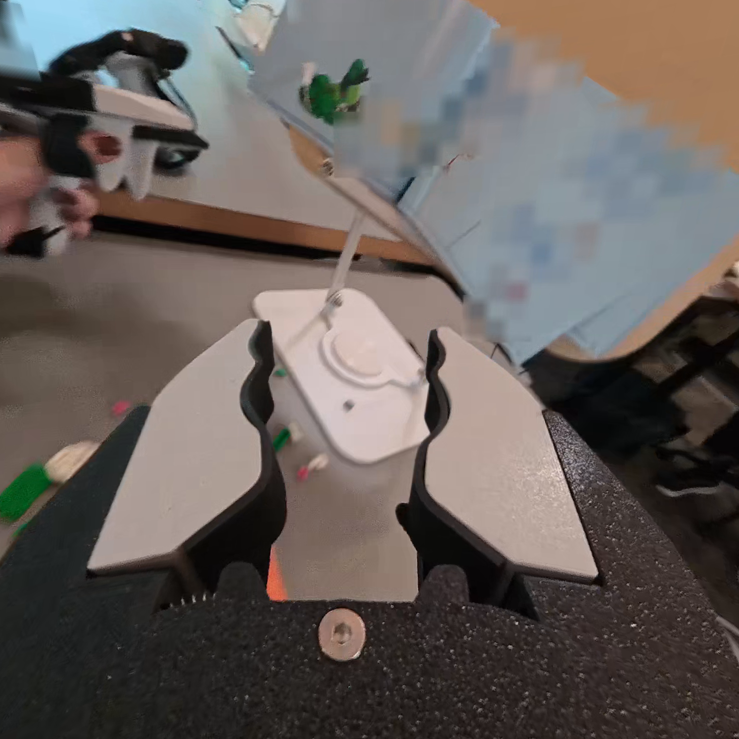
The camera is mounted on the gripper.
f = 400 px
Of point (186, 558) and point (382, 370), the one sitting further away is point (382, 370).
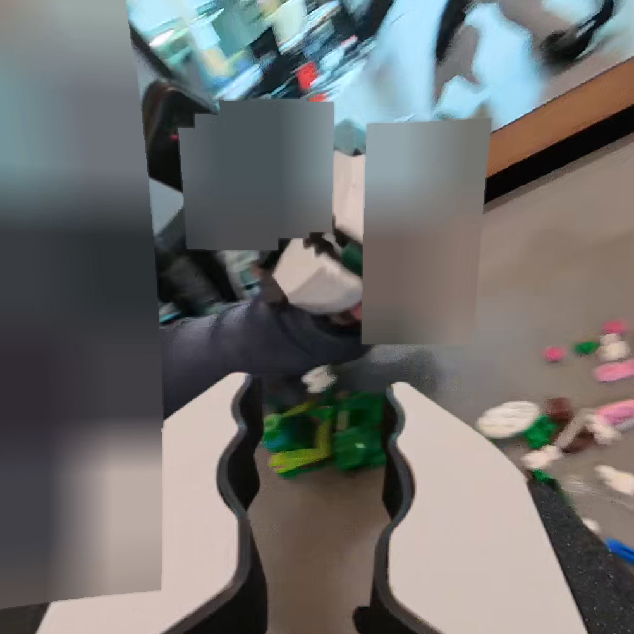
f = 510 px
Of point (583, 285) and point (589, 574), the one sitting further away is point (583, 285).
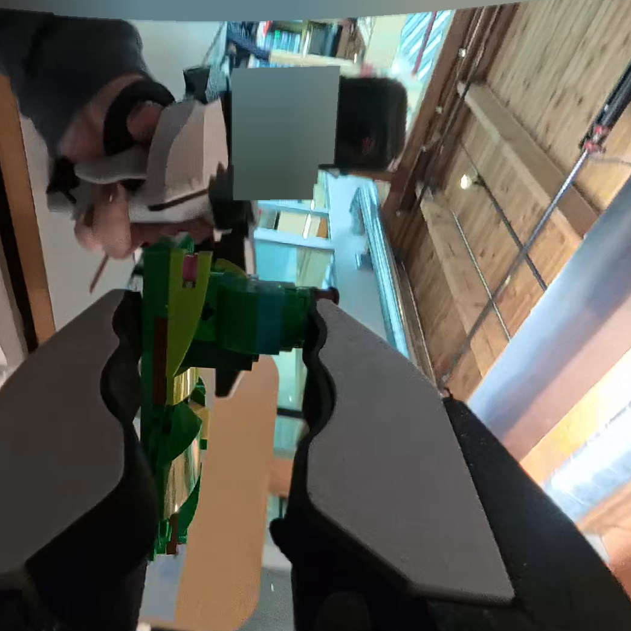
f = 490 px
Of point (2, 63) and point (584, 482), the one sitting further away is point (584, 482).
